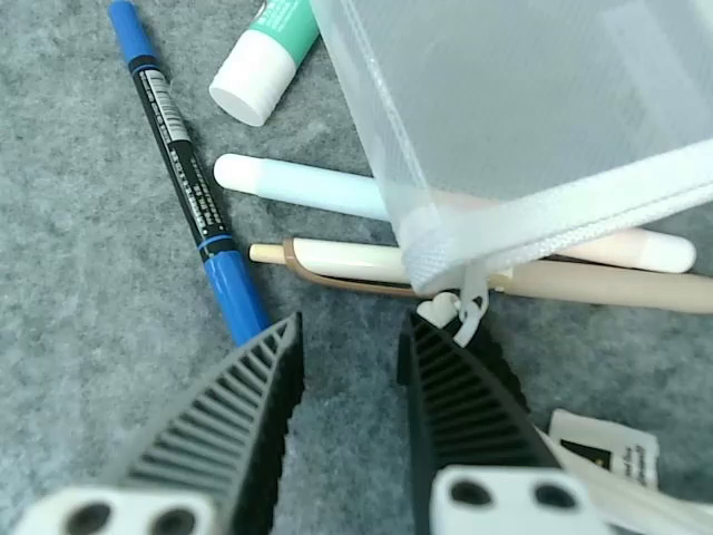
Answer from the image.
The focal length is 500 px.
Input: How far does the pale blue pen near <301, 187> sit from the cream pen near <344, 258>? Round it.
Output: 3 centimeters
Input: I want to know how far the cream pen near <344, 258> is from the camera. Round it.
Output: 15 centimeters
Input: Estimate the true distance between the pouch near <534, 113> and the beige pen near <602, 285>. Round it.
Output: 6 centimeters
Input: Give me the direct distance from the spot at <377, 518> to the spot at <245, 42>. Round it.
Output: 15 centimeters
